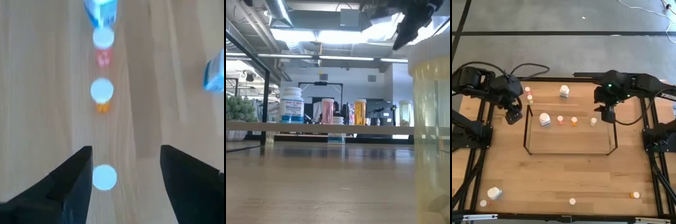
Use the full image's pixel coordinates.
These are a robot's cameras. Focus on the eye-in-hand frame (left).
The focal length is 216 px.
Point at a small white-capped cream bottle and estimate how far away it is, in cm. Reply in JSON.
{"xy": [104, 176], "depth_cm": 23.0}
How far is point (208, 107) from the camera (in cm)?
36.0
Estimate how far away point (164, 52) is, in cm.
38.1
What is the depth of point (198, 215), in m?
0.07
